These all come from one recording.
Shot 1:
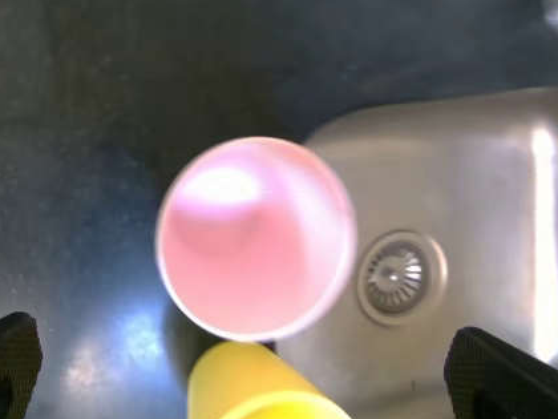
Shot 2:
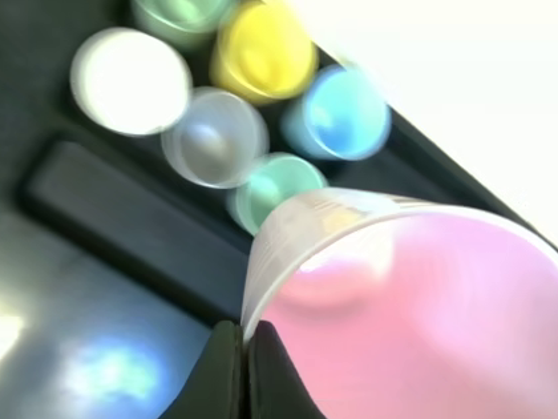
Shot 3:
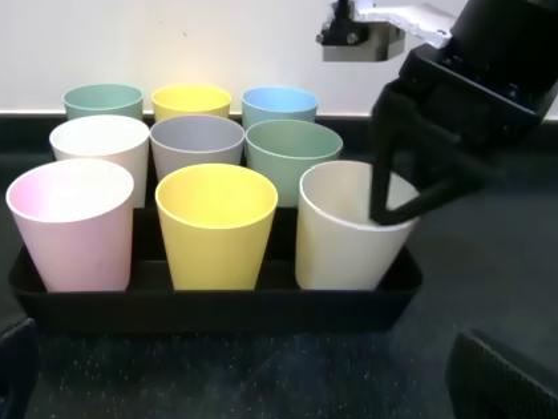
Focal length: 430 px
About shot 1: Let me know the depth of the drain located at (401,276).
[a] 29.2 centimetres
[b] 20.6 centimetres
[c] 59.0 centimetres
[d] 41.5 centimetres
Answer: a
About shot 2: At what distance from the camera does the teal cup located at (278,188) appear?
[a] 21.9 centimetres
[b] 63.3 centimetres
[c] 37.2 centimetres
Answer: c
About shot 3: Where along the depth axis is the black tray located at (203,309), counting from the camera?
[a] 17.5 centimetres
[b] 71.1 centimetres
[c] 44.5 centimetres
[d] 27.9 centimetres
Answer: d
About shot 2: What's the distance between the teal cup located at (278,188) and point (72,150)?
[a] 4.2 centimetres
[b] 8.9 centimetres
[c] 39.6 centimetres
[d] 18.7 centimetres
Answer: d
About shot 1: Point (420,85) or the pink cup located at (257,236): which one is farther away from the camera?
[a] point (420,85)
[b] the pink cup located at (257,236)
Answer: a
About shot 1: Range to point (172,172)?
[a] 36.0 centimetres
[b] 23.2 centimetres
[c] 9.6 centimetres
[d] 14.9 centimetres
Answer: b
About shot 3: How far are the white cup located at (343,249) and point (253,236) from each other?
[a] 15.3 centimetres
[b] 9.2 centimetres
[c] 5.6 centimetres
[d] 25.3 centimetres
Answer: c
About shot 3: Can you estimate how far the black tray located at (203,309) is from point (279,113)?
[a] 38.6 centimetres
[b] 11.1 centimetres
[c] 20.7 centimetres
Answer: c
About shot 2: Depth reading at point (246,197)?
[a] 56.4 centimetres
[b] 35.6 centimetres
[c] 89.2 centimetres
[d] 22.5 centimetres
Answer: b
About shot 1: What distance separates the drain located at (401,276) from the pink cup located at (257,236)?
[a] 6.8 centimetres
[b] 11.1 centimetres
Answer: b
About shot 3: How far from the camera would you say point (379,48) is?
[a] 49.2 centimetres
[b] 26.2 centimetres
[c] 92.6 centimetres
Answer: b
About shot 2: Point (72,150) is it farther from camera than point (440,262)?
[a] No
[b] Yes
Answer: b
